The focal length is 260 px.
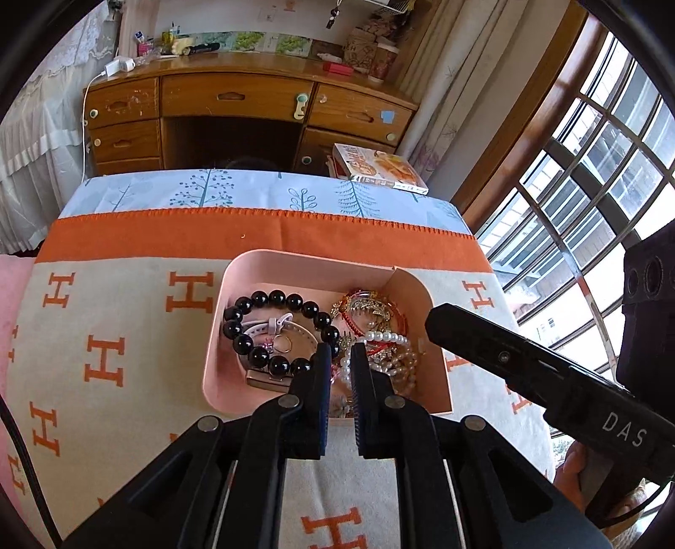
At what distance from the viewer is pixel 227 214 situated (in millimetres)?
272

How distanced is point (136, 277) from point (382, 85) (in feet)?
3.237

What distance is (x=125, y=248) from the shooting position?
0.208 meters

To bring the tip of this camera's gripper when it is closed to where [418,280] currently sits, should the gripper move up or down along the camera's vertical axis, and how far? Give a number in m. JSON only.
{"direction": "up", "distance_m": 0.040}

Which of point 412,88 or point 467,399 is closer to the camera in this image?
point 467,399

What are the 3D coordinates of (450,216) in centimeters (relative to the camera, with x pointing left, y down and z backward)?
(-20.3, -12.3, -41.7)

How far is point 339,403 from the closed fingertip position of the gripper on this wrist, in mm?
86

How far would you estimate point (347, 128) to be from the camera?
0.743 m

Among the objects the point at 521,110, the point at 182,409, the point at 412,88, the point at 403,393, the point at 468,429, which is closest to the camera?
the point at 468,429

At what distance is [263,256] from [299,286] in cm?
5.0

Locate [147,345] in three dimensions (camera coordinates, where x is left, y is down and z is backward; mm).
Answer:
(158, 50, -172)

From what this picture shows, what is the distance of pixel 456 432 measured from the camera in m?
0.065

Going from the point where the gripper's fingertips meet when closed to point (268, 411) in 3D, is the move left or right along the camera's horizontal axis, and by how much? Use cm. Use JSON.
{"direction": "left", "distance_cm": 2.1}

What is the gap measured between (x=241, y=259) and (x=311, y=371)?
12.8 cm

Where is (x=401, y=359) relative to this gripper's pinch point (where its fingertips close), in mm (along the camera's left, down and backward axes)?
(-57, 29, -85)

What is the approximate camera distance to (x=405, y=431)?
0.211 ft

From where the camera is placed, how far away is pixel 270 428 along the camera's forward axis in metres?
0.066

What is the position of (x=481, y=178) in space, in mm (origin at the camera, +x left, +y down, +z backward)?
(-442, -329, -651)

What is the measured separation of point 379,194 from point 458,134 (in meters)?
0.609

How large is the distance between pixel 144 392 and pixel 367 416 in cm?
18.4

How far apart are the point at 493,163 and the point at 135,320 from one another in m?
0.858

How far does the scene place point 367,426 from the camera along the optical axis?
7.1 centimetres

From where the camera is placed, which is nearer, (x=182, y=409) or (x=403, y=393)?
(x=182, y=409)

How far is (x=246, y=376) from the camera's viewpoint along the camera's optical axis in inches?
6.60

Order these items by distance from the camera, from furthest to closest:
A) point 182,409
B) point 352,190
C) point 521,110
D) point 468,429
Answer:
point 521,110
point 352,190
point 182,409
point 468,429

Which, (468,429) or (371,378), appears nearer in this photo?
(468,429)

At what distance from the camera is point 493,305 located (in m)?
0.319
